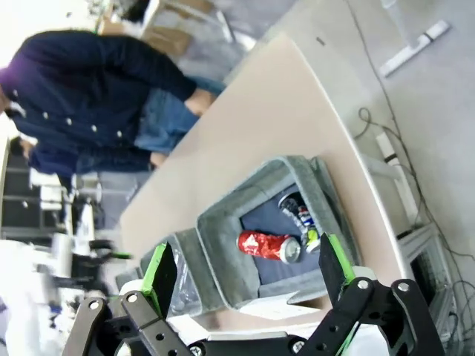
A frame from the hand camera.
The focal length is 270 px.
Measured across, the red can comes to 4.7 centimetres.
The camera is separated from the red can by 48.5 centimetres.
